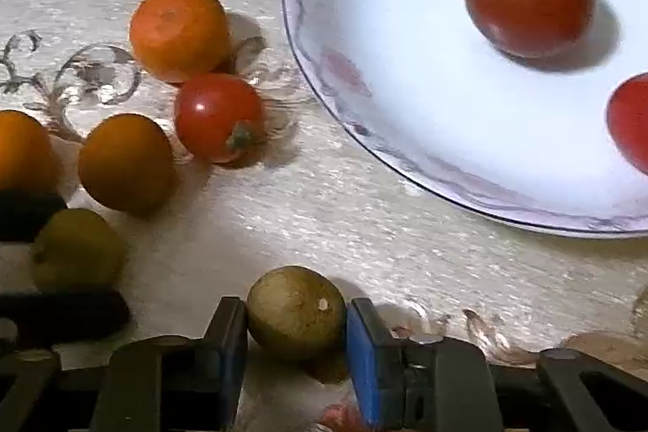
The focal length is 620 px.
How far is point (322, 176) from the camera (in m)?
0.196
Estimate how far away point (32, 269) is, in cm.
17.6
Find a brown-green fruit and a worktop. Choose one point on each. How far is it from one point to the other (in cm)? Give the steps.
Brown-green fruit: at (296, 313), depth ~ 14.0 cm
Worktop: at (508, 294), depth ~ 16.6 cm
Offset across the image ~ 6.0 cm
Depth offset = 16.6 - 14.0 = 2.6 cm
Distance = sqrt(offset across the image**2 + depth offset**2) = sqrt(6.0**2 + 2.6**2) = 6.5 cm
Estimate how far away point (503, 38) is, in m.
0.183
